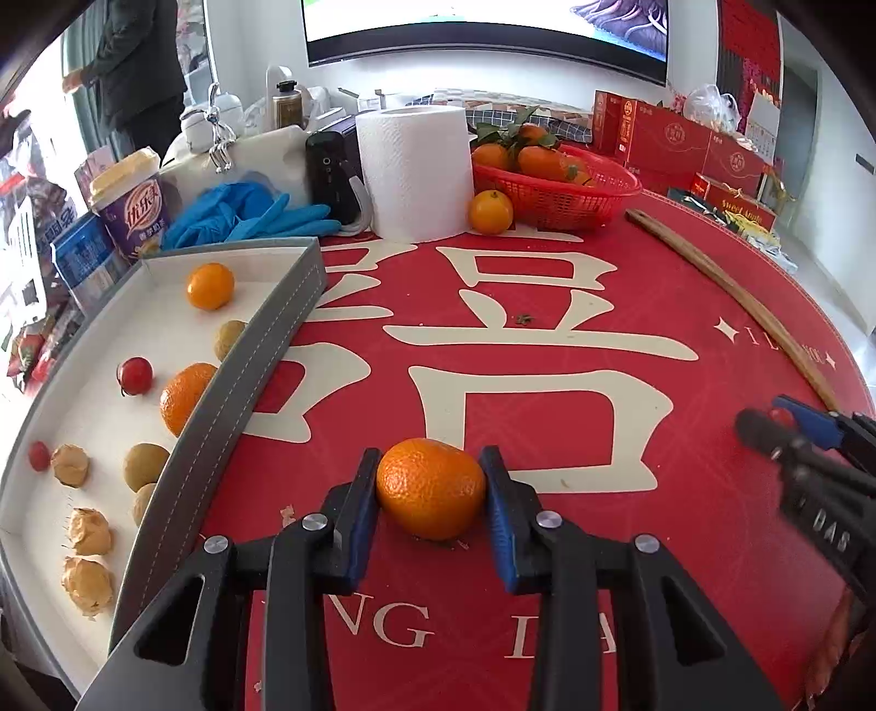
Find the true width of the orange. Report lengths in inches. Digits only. 1.3
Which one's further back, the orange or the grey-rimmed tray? grey-rimmed tray
